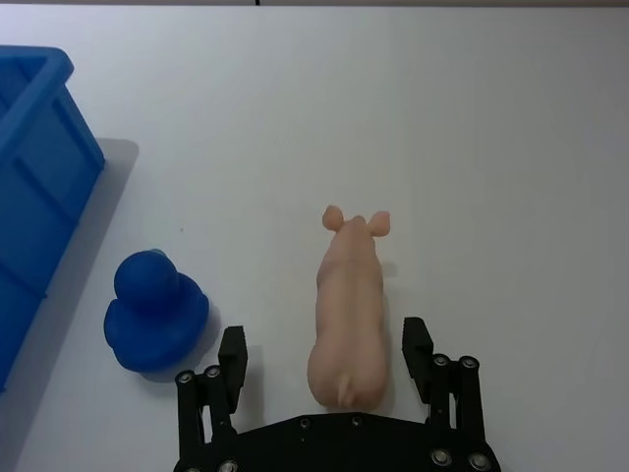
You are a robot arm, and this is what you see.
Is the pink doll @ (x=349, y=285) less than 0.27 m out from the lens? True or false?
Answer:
true
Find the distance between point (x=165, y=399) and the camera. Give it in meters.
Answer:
approx. 0.173 m
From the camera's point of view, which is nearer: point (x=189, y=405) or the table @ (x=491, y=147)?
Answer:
point (x=189, y=405)
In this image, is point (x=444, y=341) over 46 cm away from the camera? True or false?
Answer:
false
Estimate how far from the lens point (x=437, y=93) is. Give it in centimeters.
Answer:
approx. 31.3 cm
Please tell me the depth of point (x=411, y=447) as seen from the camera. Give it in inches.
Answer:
approx. 4.1 in
